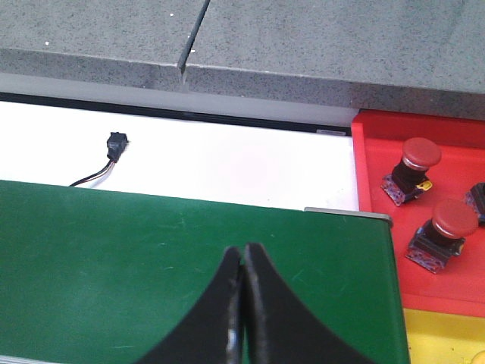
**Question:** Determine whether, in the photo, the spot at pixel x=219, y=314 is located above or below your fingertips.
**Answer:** below

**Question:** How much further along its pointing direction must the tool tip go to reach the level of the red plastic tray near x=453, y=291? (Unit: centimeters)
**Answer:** 20.3 centimetres

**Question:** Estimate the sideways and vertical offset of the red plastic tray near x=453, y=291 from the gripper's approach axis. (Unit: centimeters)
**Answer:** 20.1 centimetres right and 16.3 centimetres down

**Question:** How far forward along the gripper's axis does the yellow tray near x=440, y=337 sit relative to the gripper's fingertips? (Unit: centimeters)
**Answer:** 16.6 centimetres

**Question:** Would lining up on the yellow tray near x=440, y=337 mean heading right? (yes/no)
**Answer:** yes

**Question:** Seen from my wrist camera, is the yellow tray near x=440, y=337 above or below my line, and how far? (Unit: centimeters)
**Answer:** 18.4 centimetres down

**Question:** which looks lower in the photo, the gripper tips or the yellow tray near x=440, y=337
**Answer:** the yellow tray near x=440, y=337

